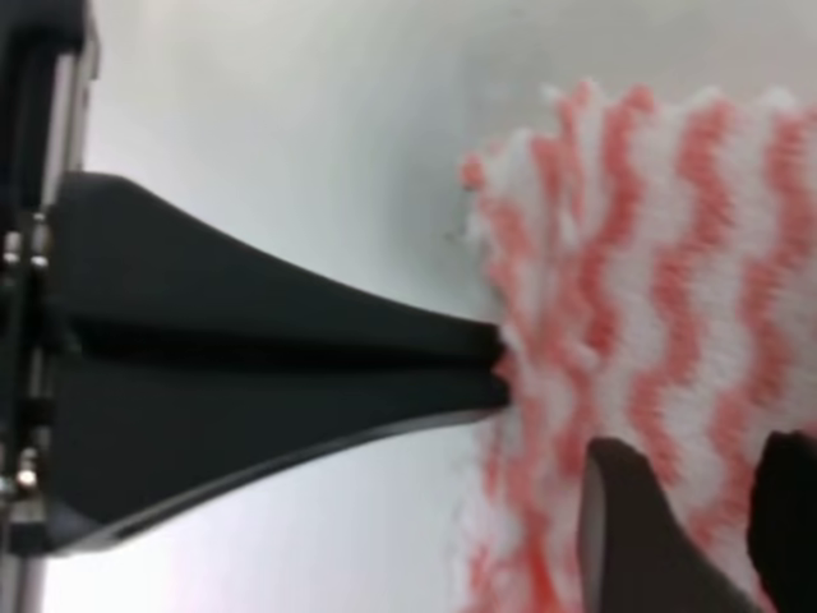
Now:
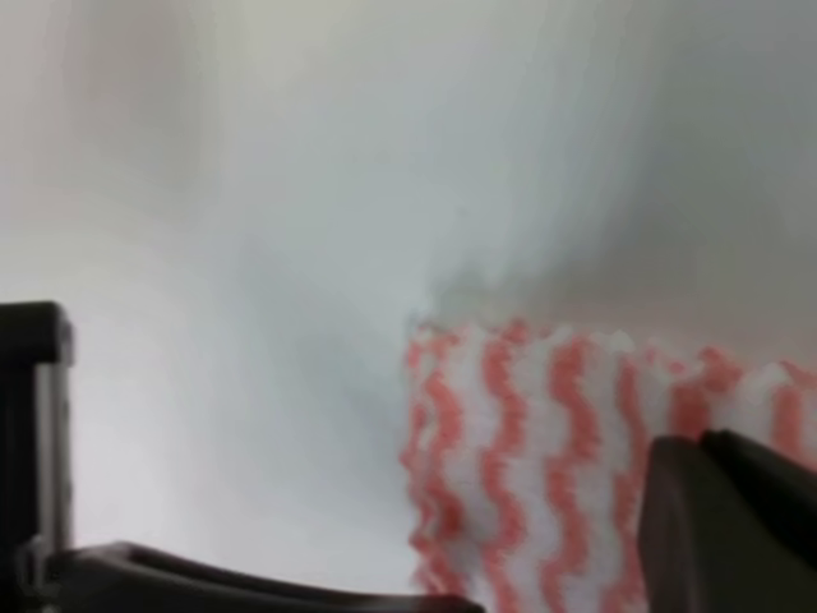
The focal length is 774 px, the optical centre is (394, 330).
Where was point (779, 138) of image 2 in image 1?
out of view
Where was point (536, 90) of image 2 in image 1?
out of view
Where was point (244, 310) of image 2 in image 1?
[228, 120]
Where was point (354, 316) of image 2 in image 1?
[374, 120]
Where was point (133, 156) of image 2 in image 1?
out of view
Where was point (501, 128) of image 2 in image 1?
out of view
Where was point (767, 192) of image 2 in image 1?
out of view
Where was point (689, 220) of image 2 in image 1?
out of view
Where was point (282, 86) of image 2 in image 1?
out of view
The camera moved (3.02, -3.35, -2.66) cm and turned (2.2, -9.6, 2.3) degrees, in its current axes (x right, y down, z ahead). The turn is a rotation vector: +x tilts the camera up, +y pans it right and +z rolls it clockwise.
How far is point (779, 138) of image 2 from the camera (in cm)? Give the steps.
Same point in image 1: out of view, so can't triangulate
Estimated depth ≈ 13.0 cm
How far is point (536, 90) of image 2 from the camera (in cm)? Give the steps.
Same point in image 1: out of view, so can't triangulate
Estimated depth ≈ 15.1 cm
